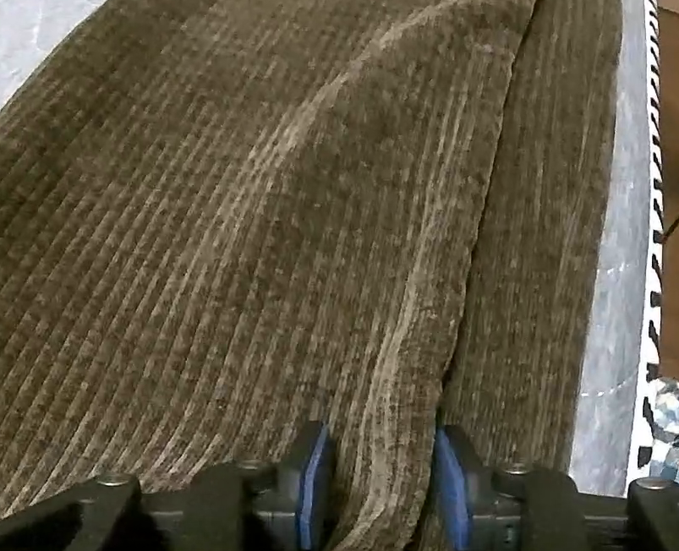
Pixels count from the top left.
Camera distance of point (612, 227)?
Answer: 7.8 inches
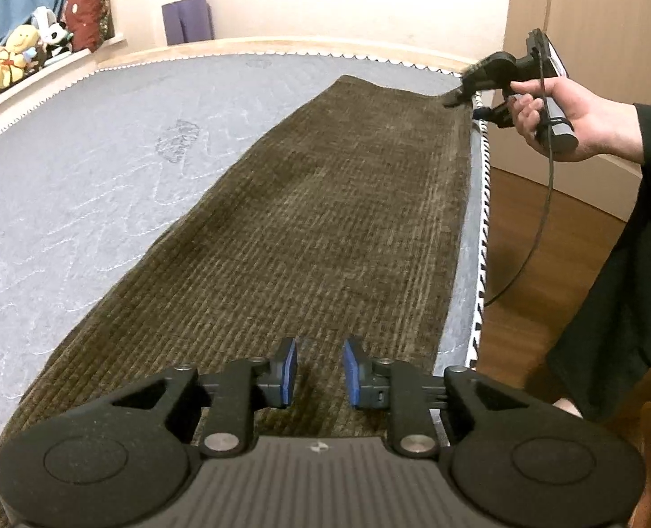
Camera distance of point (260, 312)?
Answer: 7.7 inches
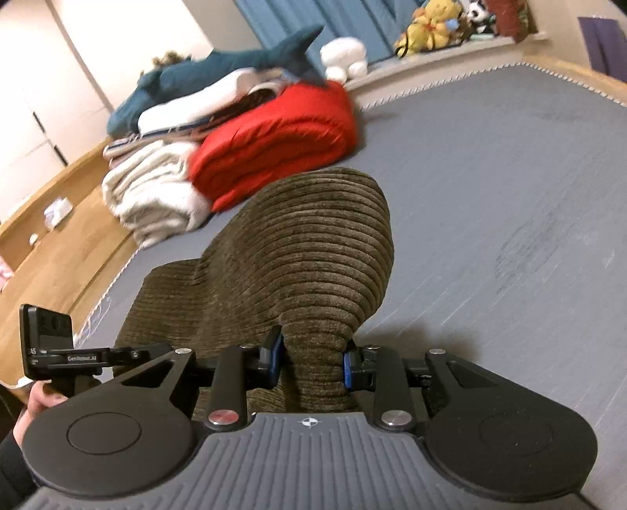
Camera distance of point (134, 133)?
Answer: 41.5 inches
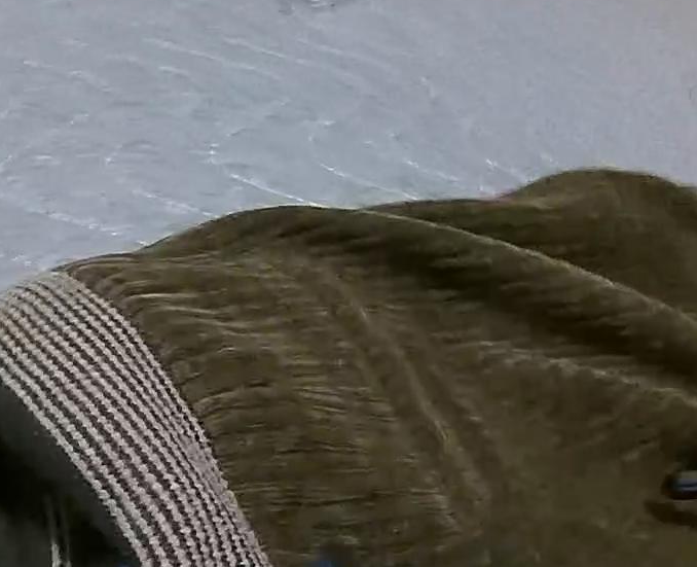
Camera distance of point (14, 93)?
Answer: 14.8 inches
